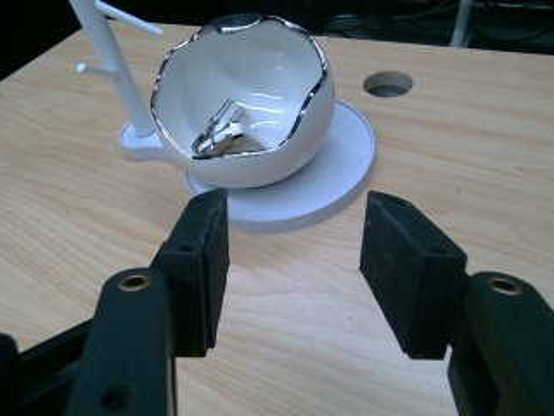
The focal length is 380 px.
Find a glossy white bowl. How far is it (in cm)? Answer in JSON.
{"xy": [251, 61], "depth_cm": 31.4}
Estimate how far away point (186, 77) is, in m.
0.31
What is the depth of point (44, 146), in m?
0.43
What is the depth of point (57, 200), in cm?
36.0
